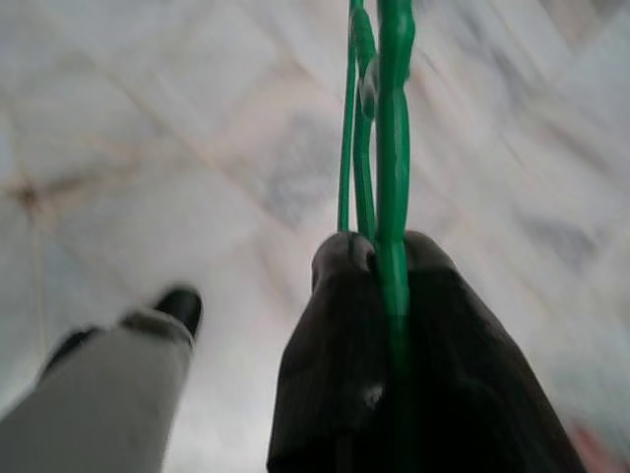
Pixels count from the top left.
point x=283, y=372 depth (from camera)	0.06 m
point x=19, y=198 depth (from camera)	0.57 m
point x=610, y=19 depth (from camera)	0.91 m
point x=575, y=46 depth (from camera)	0.88 m
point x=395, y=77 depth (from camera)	0.06 m
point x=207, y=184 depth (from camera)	0.63 m
